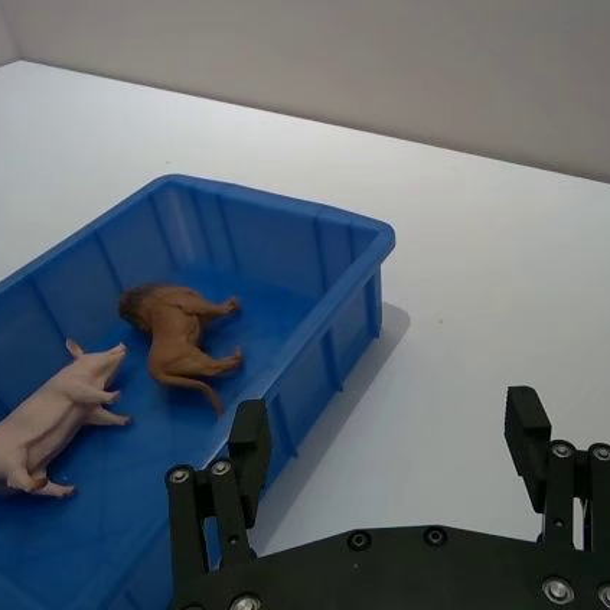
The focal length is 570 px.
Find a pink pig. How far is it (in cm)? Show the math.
Position in the image: (13, 454)
Opposite edges: (8, 490), (122, 343)
Span in the image = √((122 − 8)² + (490 − 343)²) = 186 px
Physical span ≈ 9.1 cm
Depth = focal length × physical span ÷ span in the image = 570 × 9.1 ÷ 186 = 27.9 cm
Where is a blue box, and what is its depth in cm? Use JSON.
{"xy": [297, 260], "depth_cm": 37.0}
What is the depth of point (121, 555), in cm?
18.7
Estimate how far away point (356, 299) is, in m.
0.313
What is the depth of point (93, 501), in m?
0.278
